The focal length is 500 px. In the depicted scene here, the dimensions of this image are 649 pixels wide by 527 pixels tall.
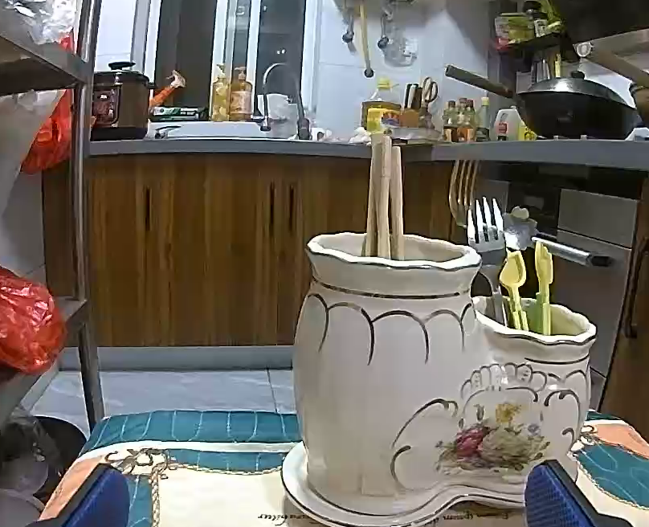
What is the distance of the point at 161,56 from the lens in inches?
81.59

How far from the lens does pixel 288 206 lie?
5.299ft

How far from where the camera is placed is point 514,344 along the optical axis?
233 millimetres

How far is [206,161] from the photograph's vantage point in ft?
5.037

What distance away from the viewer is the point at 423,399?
0.683 ft

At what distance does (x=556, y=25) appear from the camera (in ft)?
4.671

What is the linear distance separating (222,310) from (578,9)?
1.554m

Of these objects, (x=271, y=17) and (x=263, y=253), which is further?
(x=271, y=17)

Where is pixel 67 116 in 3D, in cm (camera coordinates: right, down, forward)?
(-72.6, -44.3, 123.7)

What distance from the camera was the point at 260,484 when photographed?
0.278 metres

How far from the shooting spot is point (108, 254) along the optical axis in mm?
1526

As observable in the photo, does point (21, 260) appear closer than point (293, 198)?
Yes

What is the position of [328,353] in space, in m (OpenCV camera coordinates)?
(0.002, 0.040, 0.217)

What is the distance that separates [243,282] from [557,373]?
4.783 ft

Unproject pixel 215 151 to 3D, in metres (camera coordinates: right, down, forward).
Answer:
(-0.343, -0.363, 1.531)

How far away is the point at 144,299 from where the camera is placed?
1578 mm

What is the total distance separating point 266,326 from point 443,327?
4.932 ft

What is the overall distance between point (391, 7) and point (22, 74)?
5.983ft

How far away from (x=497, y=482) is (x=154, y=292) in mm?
1490

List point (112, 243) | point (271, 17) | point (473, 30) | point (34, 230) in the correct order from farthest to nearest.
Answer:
point (271, 17)
point (473, 30)
point (112, 243)
point (34, 230)

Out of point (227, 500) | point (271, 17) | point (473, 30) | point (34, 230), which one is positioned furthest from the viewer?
point (271, 17)

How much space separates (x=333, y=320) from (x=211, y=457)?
14.7 centimetres
